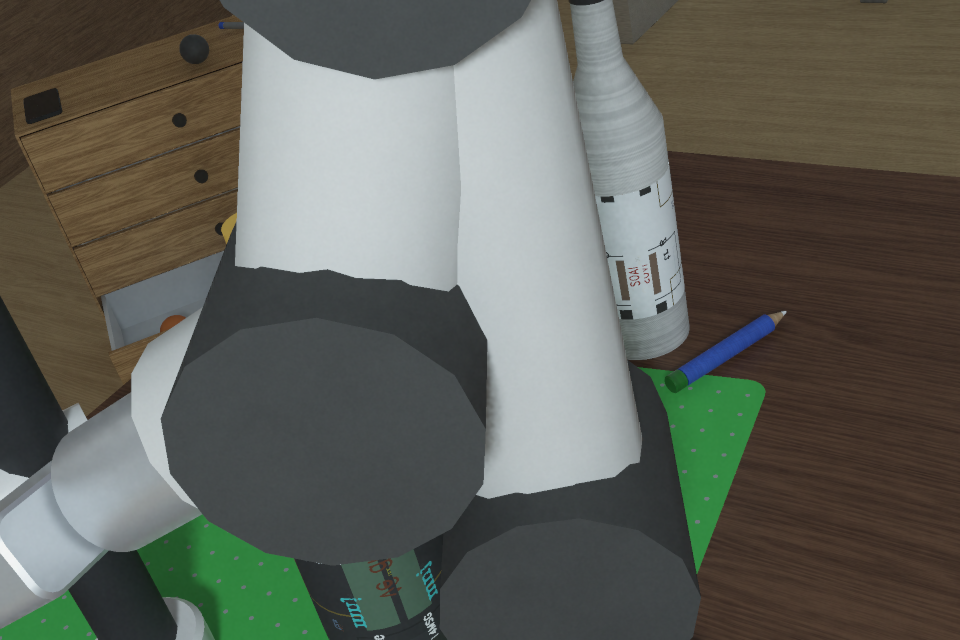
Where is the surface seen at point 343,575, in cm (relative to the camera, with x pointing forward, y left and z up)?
(62.5, 7.4, -13.9)

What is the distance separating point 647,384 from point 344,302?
0.704 feet

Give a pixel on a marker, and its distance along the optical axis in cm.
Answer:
(722,352), 87.1 cm

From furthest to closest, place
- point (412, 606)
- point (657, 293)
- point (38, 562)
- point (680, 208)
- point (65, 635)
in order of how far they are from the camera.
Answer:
point (680, 208)
point (657, 293)
point (65, 635)
point (412, 606)
point (38, 562)

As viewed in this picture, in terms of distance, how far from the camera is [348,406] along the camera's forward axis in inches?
14.10

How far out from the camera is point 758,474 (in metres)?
0.777

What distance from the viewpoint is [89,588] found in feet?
2.170

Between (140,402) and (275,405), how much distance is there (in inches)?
3.17

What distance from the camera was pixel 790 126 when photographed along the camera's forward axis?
111.22 inches

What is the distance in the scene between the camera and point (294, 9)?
0.317 m

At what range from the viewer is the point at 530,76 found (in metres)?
0.358

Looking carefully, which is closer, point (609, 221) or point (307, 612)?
point (307, 612)

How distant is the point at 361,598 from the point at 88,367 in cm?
211.9

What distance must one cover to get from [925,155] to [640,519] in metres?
2.388

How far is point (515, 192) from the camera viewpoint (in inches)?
14.67

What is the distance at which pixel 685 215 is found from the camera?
41.96 inches

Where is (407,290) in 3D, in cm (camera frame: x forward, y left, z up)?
(36.5, 2.3, 0.9)

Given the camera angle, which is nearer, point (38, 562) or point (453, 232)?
point (453, 232)
